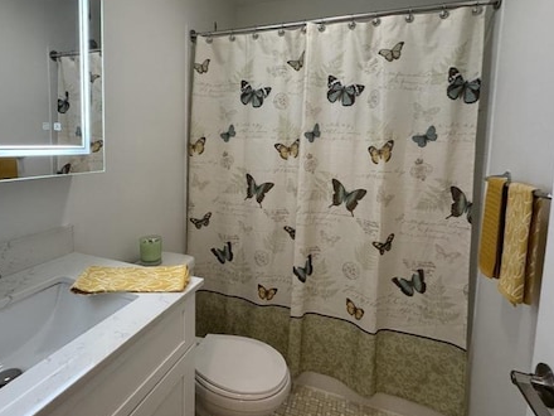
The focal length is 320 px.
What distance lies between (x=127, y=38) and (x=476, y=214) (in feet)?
6.06

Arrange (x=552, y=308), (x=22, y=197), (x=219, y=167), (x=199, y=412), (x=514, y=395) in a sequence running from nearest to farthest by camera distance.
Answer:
1. (x=552, y=308)
2. (x=22, y=197)
3. (x=514, y=395)
4. (x=199, y=412)
5. (x=219, y=167)

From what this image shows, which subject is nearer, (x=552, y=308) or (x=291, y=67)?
(x=552, y=308)

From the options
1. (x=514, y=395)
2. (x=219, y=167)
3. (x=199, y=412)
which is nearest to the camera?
(x=514, y=395)

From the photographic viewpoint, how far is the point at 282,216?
74.3 inches

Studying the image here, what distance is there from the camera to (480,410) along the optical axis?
164cm

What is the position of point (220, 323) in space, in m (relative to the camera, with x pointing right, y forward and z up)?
(-0.38, 2.11, -0.72)

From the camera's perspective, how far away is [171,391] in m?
1.06

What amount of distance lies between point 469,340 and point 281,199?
1144 mm

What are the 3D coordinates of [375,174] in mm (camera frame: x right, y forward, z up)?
(485, 1686, 182)

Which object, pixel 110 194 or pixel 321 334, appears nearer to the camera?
pixel 110 194

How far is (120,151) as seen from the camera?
4.48ft

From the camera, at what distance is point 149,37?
145cm

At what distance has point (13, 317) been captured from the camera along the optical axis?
0.88 metres

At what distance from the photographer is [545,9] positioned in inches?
41.6

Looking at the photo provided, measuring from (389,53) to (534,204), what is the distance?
0.94m

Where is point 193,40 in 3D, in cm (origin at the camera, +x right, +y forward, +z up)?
(-52, 181, 103)

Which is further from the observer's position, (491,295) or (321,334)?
(321,334)

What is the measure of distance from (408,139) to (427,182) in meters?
0.23

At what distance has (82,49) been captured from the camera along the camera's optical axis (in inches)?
42.2

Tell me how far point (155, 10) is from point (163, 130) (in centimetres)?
61

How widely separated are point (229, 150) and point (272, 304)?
0.95 metres

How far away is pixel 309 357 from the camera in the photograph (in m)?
2.00
